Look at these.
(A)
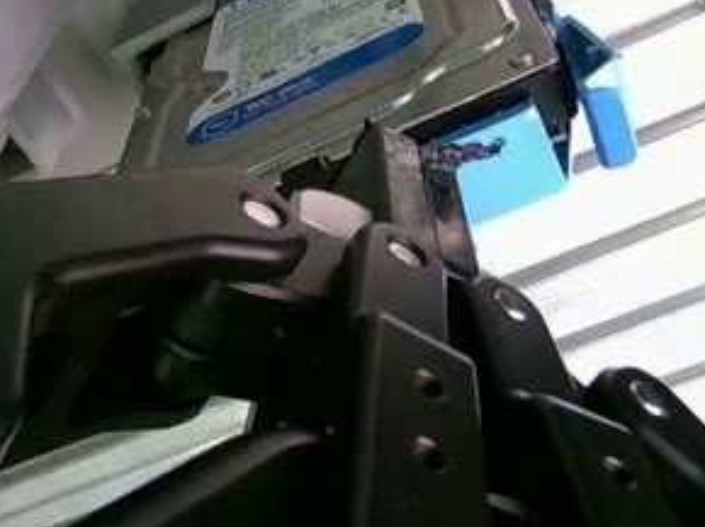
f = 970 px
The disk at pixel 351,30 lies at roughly 219 mm from the camera.
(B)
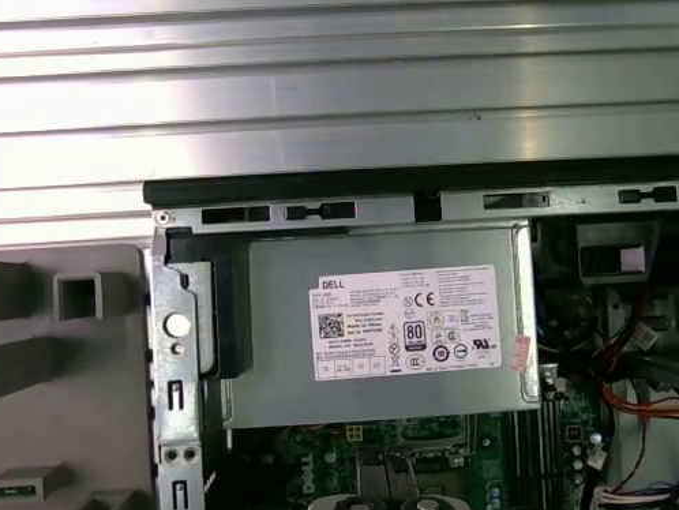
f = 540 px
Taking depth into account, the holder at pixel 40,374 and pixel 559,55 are 424 mm apart.
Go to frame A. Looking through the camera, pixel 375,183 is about 150 mm away.
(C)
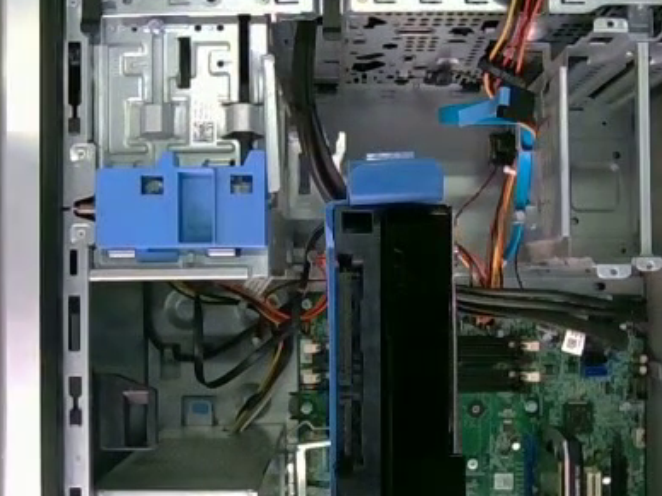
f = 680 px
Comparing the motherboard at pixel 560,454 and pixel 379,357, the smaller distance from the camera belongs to pixel 379,357.
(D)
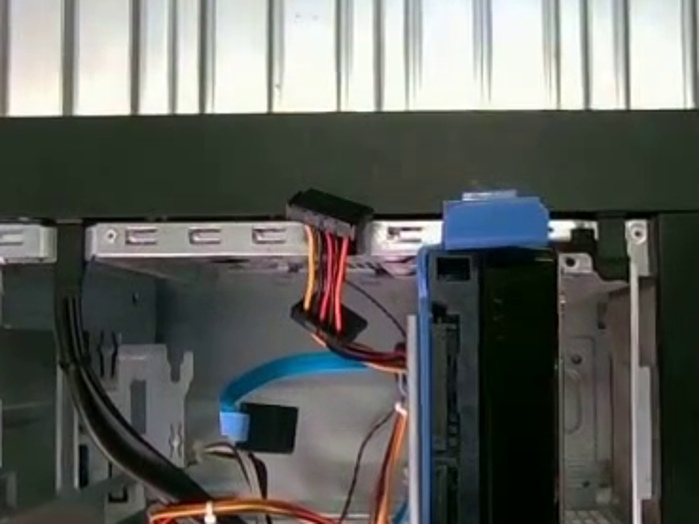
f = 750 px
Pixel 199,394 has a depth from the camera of 434 mm.
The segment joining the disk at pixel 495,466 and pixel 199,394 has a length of 328 mm.
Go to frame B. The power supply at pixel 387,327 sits 222 mm from the camera.
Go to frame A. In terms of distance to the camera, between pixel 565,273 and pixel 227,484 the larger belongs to pixel 565,273.
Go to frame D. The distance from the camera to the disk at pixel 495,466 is 126 mm.
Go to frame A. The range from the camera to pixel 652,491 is 94 mm.
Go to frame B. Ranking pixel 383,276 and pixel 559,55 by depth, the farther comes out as pixel 559,55.
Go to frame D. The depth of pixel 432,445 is 129 mm.
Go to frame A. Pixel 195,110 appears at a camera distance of 226 mm.
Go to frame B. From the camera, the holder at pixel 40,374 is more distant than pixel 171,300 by 153 mm.
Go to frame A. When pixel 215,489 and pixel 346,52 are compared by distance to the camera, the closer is pixel 215,489.
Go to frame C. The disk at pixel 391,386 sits 132 mm from the camera.
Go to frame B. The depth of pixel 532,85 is 385 mm.
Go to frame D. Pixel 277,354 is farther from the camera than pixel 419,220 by 173 mm.
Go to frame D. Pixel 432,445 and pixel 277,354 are 307 mm apart.
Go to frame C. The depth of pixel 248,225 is 321 mm.
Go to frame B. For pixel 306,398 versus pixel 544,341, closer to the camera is pixel 306,398.
